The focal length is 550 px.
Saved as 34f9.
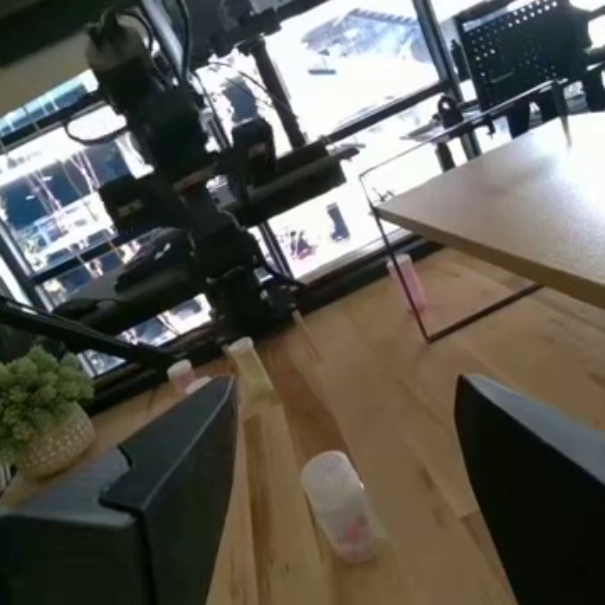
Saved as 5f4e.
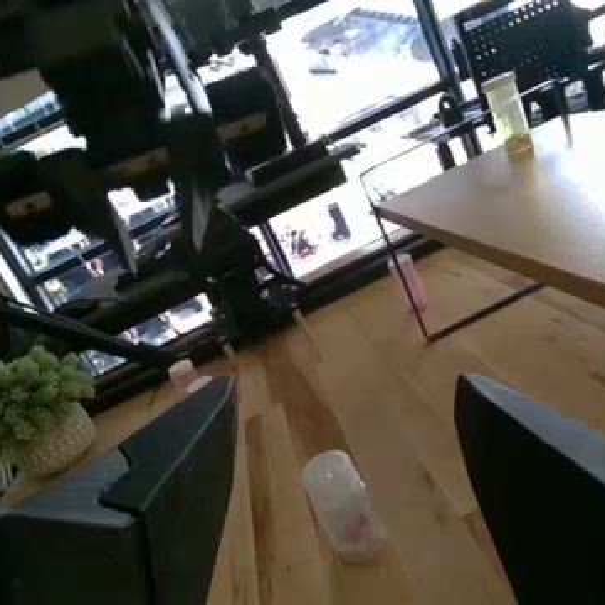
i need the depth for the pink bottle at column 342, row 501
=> 31.3 cm.
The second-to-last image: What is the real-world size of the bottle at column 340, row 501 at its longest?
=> 6.8 cm.
